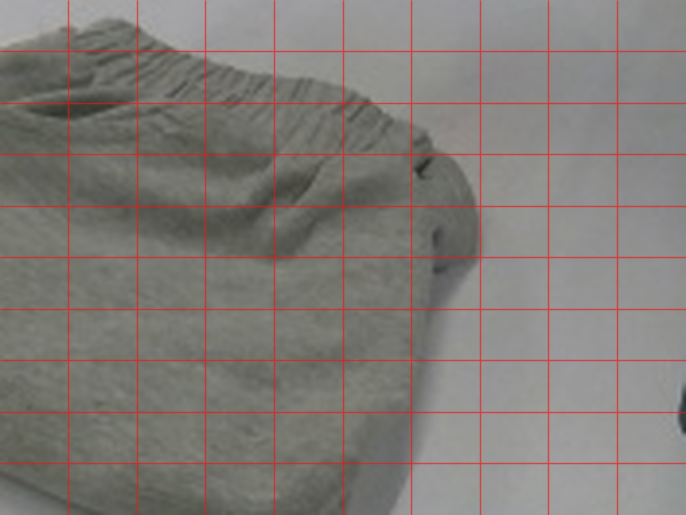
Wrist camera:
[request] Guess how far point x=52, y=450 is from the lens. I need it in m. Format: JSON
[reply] {"estimate_m": 0.211}
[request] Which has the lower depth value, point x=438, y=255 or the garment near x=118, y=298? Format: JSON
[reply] {"estimate": "garment near x=118, y=298"}
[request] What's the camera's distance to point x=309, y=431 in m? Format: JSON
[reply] {"estimate_m": 0.224}
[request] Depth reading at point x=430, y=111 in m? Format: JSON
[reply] {"estimate_m": 0.378}
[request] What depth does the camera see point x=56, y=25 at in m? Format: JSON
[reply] {"estimate_m": 0.390}
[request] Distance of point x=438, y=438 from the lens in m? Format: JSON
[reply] {"estimate_m": 0.263}
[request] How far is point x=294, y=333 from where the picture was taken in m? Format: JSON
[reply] {"estimate_m": 0.257}
